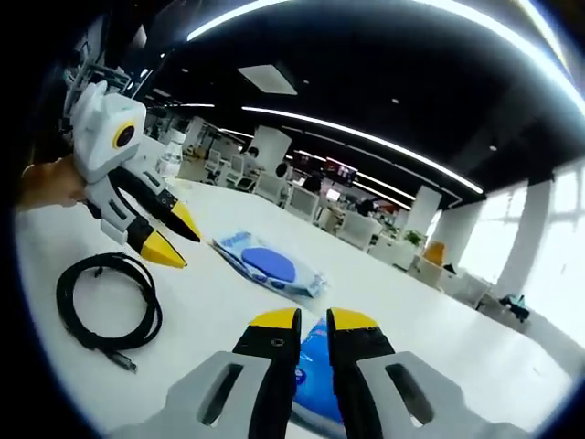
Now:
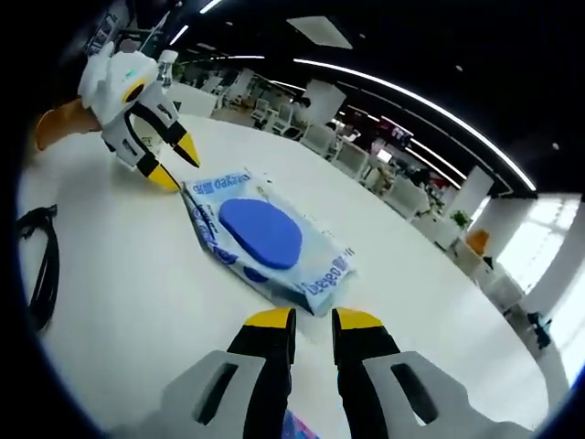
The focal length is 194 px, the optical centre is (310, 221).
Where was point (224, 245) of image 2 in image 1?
[256, 274]
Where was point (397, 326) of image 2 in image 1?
[362, 308]
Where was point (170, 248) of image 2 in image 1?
[226, 278]
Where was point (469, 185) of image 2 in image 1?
[418, 204]
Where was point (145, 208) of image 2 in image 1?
[196, 257]
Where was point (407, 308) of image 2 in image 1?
[367, 300]
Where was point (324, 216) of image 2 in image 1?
[299, 254]
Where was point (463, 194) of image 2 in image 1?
[414, 214]
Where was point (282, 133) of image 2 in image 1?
[237, 185]
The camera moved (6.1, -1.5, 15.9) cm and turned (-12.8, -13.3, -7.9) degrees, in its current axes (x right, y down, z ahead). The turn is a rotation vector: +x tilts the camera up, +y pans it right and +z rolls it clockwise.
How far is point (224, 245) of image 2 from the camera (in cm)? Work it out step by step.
Same point in image 1: (256, 274)
Lens distortion: too large to triangulate
Estimated depth ~ 17.2 cm
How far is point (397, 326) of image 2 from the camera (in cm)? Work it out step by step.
Same point in image 1: (362, 308)
Lens distortion: too large to triangulate
Estimated depth ~ 20.2 cm
